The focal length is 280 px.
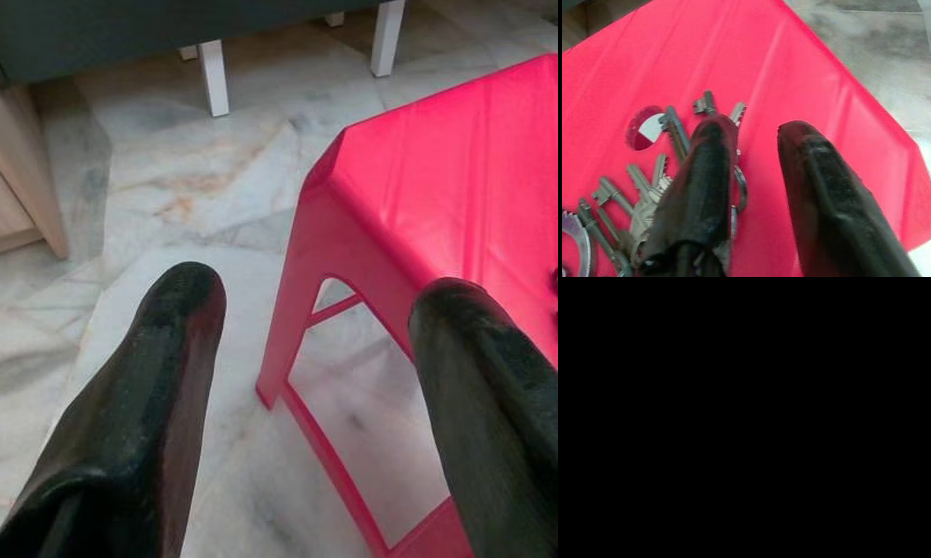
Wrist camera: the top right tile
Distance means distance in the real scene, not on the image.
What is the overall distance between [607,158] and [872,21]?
752 millimetres

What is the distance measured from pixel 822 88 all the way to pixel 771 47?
46mm

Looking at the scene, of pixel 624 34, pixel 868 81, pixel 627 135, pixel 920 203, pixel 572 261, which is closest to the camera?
pixel 920 203

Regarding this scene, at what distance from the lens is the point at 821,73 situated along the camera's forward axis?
0.510 ft

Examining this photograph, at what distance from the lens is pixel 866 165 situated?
12.5cm

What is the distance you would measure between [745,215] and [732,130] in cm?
5.0

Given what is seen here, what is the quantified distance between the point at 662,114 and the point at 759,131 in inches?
2.69

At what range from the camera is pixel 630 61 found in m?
0.207

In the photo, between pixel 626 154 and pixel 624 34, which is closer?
pixel 626 154

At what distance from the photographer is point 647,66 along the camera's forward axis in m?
0.199

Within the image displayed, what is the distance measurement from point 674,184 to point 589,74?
0.631 ft

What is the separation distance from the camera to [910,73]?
61.9 centimetres

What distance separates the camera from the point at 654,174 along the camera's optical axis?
0.154 metres

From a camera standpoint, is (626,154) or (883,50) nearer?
(626,154)

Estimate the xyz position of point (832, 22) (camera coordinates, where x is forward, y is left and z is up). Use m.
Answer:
(0.747, -0.236, 0.322)

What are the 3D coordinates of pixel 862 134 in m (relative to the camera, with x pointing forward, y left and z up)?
(0.133, -0.057, 0.002)

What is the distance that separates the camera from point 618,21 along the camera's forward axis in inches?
9.35

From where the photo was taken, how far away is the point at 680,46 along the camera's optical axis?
0.198 meters

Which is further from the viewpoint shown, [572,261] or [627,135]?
[627,135]

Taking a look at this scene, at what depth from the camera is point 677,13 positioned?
21.7cm

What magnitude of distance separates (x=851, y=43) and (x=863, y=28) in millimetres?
55

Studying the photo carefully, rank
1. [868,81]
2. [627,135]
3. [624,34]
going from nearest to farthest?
1. [627,135]
2. [624,34]
3. [868,81]

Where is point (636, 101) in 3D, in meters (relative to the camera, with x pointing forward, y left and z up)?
(0.186, 0.075, 0.025)
